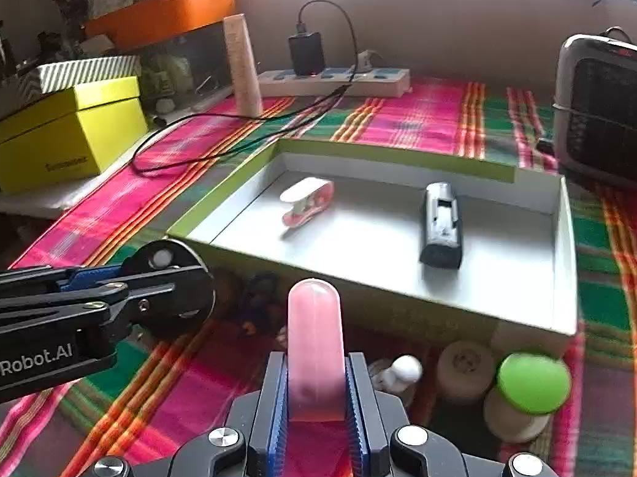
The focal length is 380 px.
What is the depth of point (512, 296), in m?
0.20
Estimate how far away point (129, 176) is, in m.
0.41
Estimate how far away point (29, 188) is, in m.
0.48
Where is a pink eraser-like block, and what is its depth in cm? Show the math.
Position in the image: (316, 351)
Edges: (287, 350), (343, 350)
Size in pixels = 343 - 287 = 56 px
Physical size ≈ 1.7 cm
Depth = focal length × physical size / size in pixels = 380 × 1.7 / 56 = 11.5 cm
